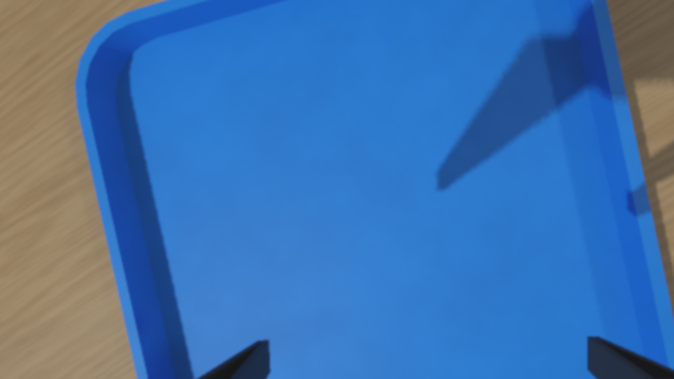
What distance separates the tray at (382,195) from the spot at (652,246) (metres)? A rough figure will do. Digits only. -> 0.13
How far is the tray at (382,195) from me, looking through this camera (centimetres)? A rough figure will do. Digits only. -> 19
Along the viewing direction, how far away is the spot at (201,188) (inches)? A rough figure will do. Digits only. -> 9
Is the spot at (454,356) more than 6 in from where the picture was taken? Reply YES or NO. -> YES
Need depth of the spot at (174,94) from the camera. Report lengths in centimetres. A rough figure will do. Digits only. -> 22
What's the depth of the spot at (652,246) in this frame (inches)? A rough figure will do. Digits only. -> 6
